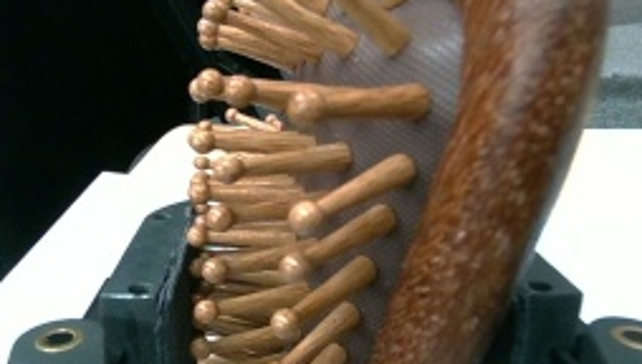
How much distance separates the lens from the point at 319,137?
8.0cm

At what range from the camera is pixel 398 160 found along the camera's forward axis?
7.1 centimetres

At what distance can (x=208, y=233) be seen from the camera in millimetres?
84

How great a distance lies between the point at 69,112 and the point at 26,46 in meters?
0.18

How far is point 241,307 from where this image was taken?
0.268ft

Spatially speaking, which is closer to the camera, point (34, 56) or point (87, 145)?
point (34, 56)

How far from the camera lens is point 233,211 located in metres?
0.08

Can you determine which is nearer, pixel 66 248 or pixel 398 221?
pixel 398 221

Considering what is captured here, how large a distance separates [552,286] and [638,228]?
0.22 metres

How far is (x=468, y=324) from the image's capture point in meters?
0.06

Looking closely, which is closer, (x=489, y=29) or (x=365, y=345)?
(x=489, y=29)

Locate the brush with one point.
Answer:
[443,198]

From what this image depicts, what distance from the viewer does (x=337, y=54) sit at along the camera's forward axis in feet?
0.26

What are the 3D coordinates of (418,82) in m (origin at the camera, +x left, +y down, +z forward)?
(-0.012, -0.012, 0.070)

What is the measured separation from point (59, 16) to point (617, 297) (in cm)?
134.8

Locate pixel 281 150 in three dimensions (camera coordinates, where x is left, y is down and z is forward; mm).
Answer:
(6, -5, 80)

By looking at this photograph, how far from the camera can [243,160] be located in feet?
0.26

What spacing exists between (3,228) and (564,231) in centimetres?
123.8
